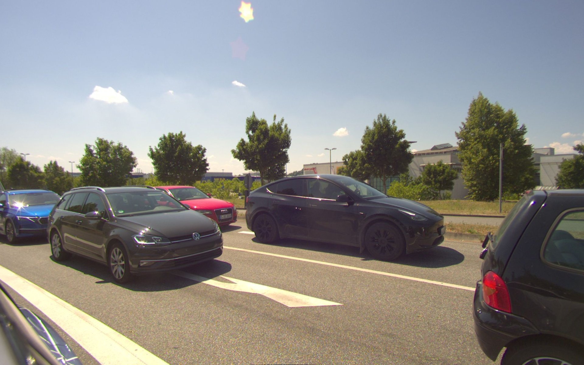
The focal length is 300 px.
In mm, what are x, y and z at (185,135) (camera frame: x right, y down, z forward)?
(-13390, -5852, 39773)

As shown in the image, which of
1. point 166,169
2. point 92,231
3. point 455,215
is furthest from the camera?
point 166,169

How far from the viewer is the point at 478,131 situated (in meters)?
22.8

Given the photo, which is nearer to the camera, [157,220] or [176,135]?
[157,220]

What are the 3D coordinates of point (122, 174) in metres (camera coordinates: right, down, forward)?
(-21.90, -0.91, 40.27)

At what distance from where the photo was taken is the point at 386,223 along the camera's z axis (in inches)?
217

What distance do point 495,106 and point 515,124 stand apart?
2169mm

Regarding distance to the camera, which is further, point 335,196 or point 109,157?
point 109,157

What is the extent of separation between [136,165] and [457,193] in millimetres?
73894

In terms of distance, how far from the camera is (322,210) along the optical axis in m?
6.38

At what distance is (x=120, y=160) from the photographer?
40.8 meters

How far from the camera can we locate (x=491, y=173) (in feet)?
81.8

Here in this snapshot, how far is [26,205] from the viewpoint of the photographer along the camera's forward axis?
8949 mm

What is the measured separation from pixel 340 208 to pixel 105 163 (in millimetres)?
42595

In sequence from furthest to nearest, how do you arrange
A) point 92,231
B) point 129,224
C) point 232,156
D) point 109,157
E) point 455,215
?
point 109,157 > point 232,156 > point 455,215 > point 92,231 > point 129,224

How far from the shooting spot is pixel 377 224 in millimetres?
5673

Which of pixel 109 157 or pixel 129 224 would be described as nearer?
pixel 129 224

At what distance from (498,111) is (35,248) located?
28.2m

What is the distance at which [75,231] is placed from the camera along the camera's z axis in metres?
5.48

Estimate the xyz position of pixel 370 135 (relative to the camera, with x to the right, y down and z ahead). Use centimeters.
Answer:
(793, -427, 2915)

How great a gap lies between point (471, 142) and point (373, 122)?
8436 mm

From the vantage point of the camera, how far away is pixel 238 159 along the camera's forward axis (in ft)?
92.4

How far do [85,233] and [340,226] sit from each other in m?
4.61
